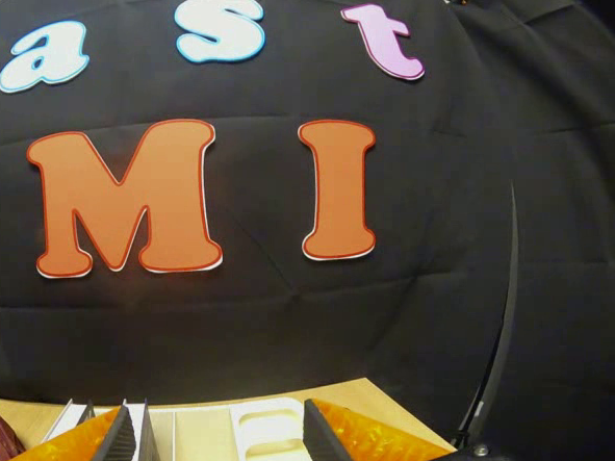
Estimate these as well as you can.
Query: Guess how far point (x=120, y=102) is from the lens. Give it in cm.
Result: In this image, the depth of point (x=120, y=102) is roughly 53.0 centimeters.
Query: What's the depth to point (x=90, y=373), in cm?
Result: The camera sees point (x=90, y=373) at a depth of 55.3 centimeters.
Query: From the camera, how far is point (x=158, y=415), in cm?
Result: Point (x=158, y=415) is at a depth of 37.7 centimeters.
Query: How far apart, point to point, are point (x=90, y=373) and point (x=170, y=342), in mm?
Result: Point (x=90, y=373) and point (x=170, y=342) are 213 millimeters apart.
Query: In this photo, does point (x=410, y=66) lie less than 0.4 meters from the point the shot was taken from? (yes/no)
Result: No.
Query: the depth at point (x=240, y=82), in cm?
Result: The camera sees point (x=240, y=82) at a depth of 61.1 centimeters.
